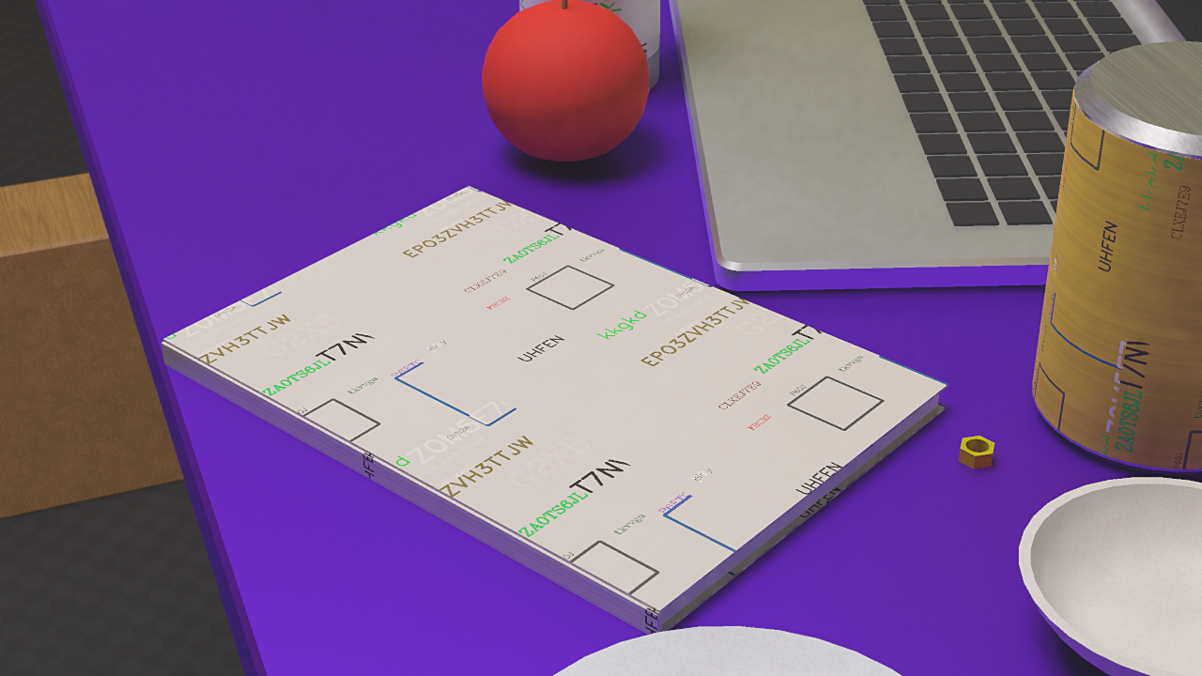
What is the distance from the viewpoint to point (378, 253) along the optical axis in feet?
2.120

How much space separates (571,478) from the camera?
53.3cm

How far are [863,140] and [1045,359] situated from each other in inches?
7.02

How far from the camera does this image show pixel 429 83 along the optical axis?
0.792 meters

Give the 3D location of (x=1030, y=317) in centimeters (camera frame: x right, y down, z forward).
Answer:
(14.5, -0.7, 62.4)

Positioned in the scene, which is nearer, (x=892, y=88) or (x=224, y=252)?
(x=224, y=252)

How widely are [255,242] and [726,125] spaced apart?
0.189m

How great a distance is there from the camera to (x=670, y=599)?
487 mm

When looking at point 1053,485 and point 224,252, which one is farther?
point 224,252

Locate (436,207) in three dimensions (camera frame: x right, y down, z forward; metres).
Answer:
(-0.060, -0.048, 0.675)

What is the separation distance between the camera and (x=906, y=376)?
57.7 cm

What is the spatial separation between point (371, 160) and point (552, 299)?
146mm

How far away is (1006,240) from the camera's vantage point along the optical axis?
25.40 inches

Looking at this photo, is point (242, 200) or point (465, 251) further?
point (242, 200)

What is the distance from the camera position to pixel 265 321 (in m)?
0.608

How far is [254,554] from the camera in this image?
51.9 cm

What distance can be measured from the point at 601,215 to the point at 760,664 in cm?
27.8
